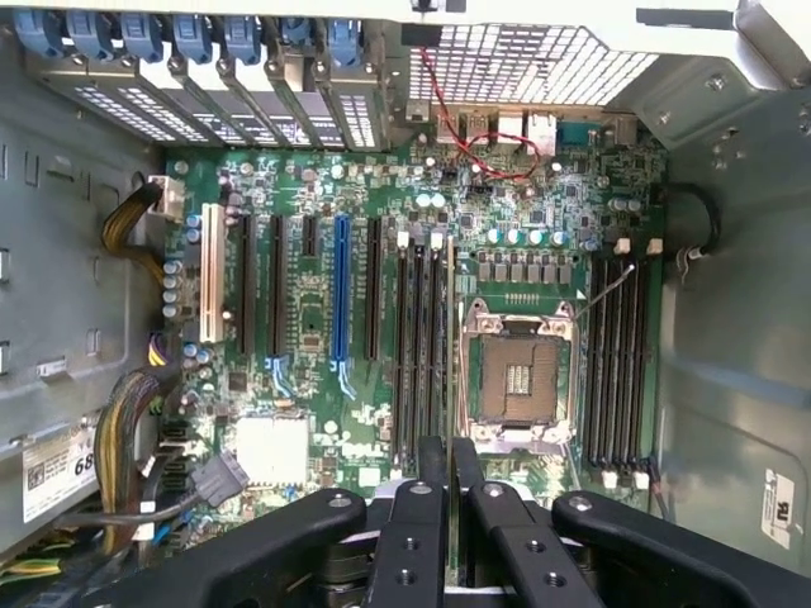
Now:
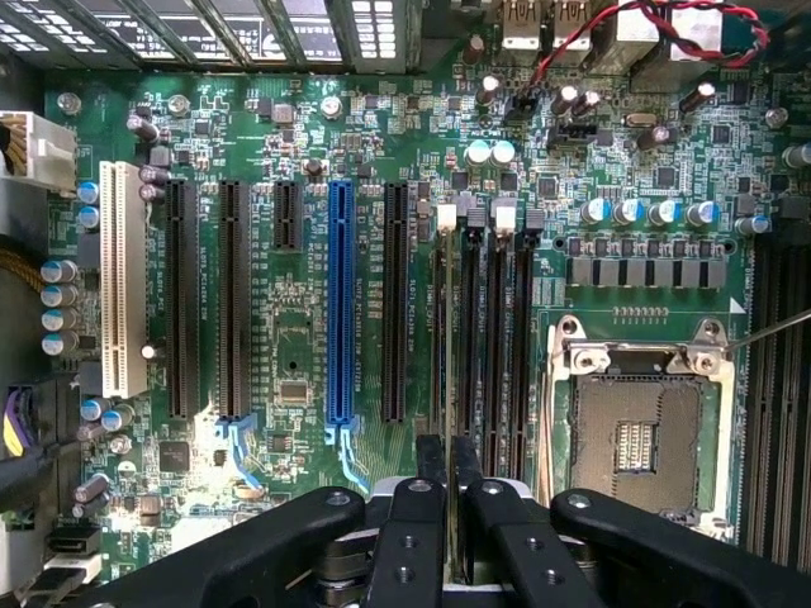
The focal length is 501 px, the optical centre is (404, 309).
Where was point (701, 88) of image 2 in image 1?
[553, 165]
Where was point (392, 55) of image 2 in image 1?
[372, 141]
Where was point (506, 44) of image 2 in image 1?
[438, 140]
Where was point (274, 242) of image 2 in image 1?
[302, 252]
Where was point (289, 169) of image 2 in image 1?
[311, 208]
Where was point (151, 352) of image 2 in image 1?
[228, 315]
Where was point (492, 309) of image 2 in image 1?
[431, 294]
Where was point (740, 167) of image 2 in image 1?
[582, 211]
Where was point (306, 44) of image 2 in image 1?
[322, 133]
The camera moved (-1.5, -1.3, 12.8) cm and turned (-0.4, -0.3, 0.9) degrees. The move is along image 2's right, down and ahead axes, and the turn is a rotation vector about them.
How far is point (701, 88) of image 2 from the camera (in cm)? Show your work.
Same point in image 1: (553, 165)
Lens distortion: small
Without the rotation = (553, 165) rotated by (0.4, 0.3, -0.9) degrees = (554, 159)
Shift in x = 554 − 701 = -147 px
Pixels from centre = 554 − 404 = 150 px
Depth = (focal length × move right − pixels from centre × move ahead) ÷ shift = (501 × (-1.5) − 150 × 12.8) ÷ (-147) = (-751.5 − 1920) ÷ (-147) = -2671.5 ÷ (-147) = 18.2 cm
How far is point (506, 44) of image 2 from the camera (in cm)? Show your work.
Same point in image 1: (438, 140)
Lens distortion: small
Without the rotation = (438, 140) rotated by (0.4, 0.3, -0.9) degrees = (438, 135)
Shift in y = 135 − 44 = 91 px
Pixels from centre = 135 − 309 = -174 px
Depth = (focal length × move down − pixels from centre × move ahead) ÷ shift = (501 × (-1.3) − (-174) × 12.8) ÷ 91 = (-651.3 − (-2227.2)) ÷ 91 = 1575.9 ÷ 91 = 17.3 cm
